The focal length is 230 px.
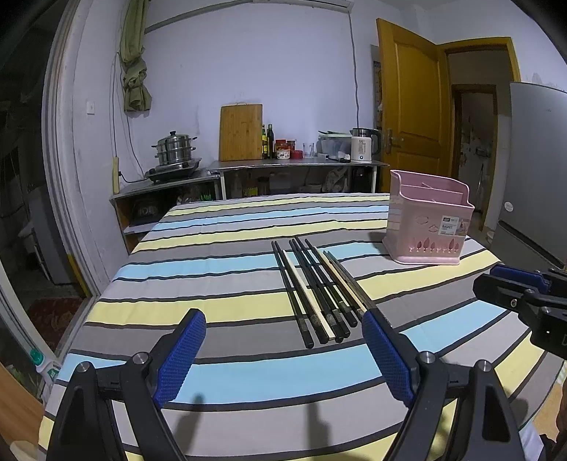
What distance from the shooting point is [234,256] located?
1.216ft

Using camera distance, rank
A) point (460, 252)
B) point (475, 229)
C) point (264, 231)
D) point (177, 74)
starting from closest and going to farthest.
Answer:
1. point (460, 252)
2. point (264, 231)
3. point (177, 74)
4. point (475, 229)

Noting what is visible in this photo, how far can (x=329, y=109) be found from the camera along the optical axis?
63.95 inches

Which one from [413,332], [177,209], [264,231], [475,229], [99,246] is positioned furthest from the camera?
[475,229]

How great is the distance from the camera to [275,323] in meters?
0.235

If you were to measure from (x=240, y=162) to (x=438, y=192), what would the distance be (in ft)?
4.441

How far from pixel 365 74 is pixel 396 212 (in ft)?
6.111

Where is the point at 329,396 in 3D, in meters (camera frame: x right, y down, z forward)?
(0.039, 0.139, 0.151)

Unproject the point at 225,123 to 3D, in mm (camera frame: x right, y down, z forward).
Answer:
(-428, -800, 1515)

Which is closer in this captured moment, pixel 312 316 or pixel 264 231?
pixel 312 316

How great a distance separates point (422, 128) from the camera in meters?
1.443

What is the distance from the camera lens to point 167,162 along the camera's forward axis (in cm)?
126.8

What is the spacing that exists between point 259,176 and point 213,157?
39.8cm

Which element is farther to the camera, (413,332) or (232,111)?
(232,111)

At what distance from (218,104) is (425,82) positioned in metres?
1.660

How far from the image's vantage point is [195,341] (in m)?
0.091

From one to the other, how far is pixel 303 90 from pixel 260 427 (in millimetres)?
1899

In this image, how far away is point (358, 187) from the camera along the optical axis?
1.737m

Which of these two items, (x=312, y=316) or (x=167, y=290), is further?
(x=167, y=290)

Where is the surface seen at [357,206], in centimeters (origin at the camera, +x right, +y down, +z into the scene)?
(20.3, -6.7, 59.8)

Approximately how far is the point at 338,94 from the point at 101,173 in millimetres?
1804

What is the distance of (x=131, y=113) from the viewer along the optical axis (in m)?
1.293

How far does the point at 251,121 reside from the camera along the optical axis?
1.518 m
